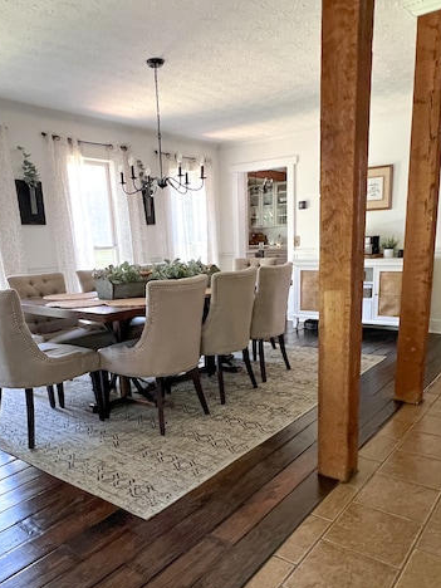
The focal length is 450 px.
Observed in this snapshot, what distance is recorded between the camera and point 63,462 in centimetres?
238

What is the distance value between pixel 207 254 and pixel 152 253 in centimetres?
115

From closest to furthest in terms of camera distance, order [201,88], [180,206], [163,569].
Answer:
[163,569] → [201,88] → [180,206]

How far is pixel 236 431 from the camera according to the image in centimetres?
271

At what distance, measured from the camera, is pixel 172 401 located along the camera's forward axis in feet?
11.0

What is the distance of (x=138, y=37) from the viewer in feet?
10.8

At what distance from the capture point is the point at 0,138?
175 inches

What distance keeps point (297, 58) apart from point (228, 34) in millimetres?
736

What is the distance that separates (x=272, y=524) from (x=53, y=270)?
12.8 ft

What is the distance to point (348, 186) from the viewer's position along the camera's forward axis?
1.97 m

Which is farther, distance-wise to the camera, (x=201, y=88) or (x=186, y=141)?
(x=186, y=141)

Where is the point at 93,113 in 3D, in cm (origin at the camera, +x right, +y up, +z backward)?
(-137, 188, -512)

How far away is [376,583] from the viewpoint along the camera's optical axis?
1451 mm

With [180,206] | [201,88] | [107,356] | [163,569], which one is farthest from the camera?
[180,206]

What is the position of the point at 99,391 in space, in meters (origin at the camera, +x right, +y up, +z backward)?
(-0.83, -0.68, -3.00)

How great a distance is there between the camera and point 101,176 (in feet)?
18.0

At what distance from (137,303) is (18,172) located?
7.92ft

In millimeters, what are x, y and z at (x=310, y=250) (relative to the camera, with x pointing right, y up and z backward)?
(1217, 533, -6271)

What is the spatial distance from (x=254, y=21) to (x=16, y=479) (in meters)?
3.12

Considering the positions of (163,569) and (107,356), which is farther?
(107,356)

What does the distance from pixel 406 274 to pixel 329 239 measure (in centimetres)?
136

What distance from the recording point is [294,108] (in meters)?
5.30

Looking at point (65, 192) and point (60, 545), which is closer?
point (60, 545)
